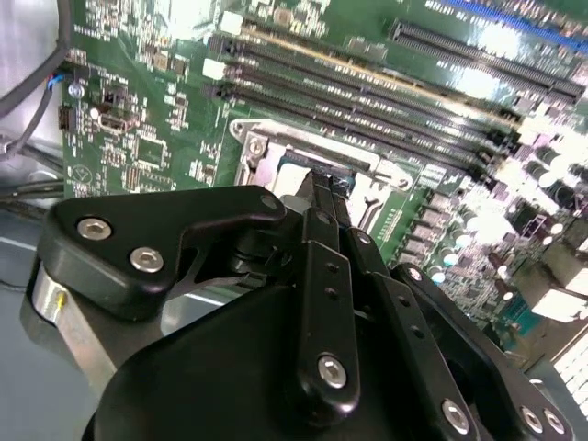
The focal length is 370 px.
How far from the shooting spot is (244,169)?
19.8 centimetres

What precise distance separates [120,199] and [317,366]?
0.056m

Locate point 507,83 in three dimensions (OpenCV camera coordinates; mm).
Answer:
(99, -62, 166)

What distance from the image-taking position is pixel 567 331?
20.4 cm

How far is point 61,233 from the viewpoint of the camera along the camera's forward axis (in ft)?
0.221

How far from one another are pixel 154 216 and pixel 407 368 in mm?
63

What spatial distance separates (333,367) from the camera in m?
0.063

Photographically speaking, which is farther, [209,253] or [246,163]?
[246,163]

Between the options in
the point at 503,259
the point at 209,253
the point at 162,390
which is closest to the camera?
the point at 162,390

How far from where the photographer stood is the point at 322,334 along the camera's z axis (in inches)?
2.70

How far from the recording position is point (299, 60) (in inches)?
6.74

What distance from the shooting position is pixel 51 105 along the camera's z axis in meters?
0.211

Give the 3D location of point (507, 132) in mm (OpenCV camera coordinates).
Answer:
(105, -42, 177)

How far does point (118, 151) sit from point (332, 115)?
0.122 metres

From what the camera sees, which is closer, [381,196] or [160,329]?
[160,329]

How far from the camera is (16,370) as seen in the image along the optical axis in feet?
0.579

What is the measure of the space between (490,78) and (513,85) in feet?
0.035

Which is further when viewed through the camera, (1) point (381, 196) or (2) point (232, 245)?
(1) point (381, 196)

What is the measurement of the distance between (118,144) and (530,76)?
210 millimetres

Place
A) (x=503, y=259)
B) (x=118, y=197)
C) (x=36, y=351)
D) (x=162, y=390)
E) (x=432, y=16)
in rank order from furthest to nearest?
(x=503, y=259) → (x=36, y=351) → (x=432, y=16) → (x=118, y=197) → (x=162, y=390)

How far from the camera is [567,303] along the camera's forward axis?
0.194 meters

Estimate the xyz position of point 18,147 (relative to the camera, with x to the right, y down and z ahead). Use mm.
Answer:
(-122, -32, 161)

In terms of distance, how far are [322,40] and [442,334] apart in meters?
0.136
